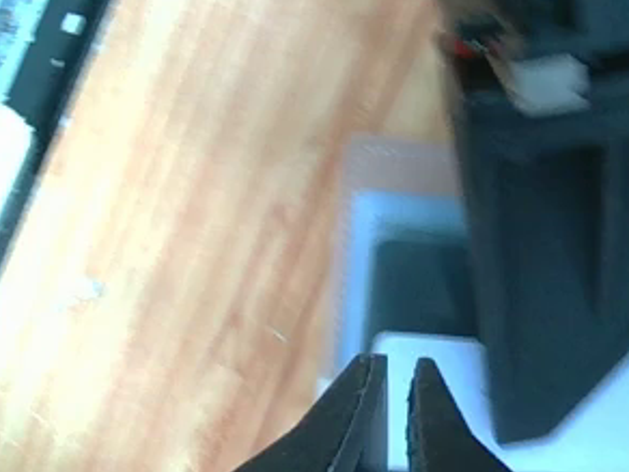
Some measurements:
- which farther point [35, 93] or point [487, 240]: point [35, 93]
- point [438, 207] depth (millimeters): 224
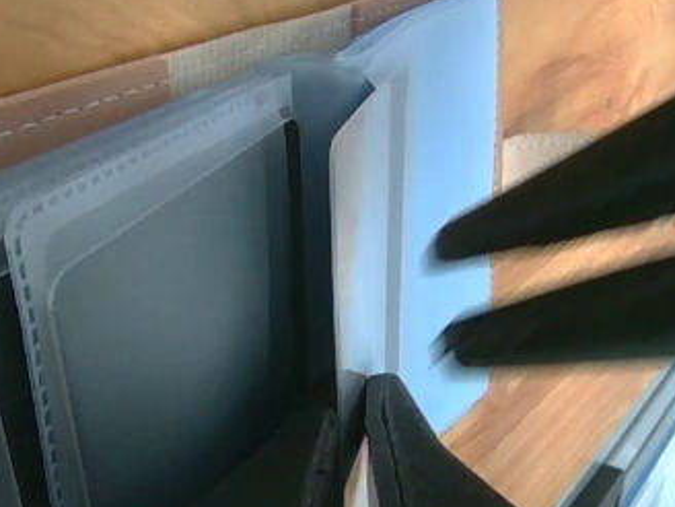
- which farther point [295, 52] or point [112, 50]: point [295, 52]
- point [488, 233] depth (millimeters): 91
